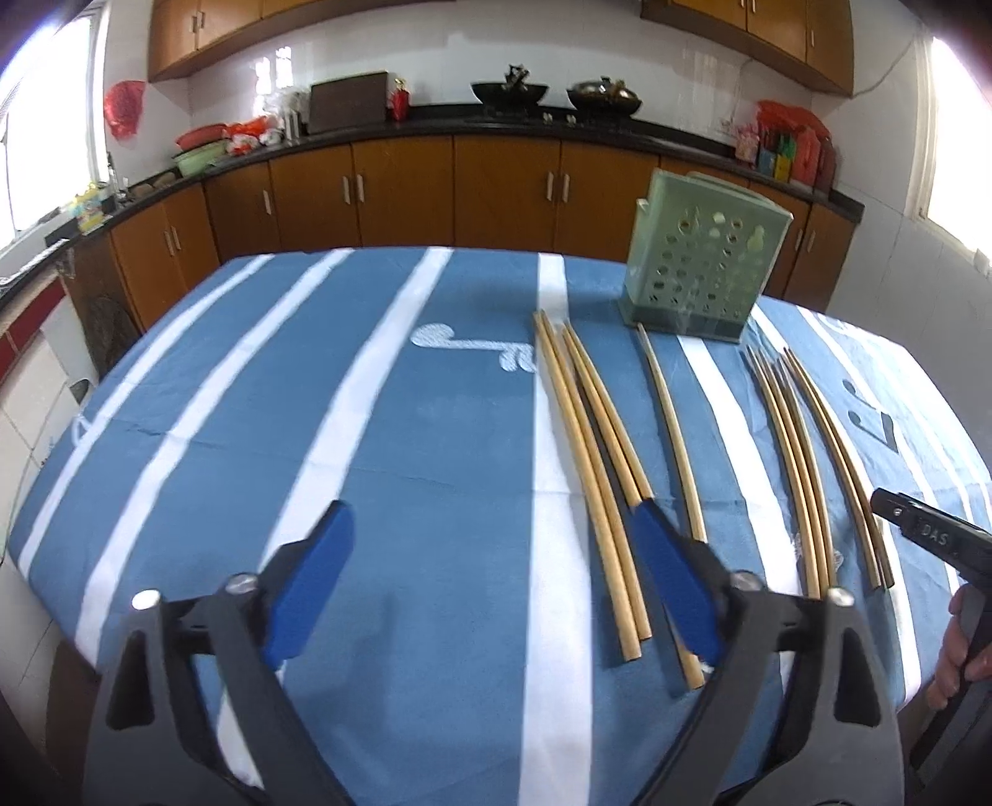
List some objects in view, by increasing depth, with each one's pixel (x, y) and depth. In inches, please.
- wooden chopstick: [805, 534], 6.4 in
- wooden chopstick: [697, 523], 6.8 in
- wooden chopstick: [628, 467], 7.8 in
- green plastic basket: [704, 249], 10.1 in
- red plastic bag: [256, 126], 49.9 in
- dark cutting board: [360, 100], 50.5 in
- red bottle: [400, 98], 50.7 in

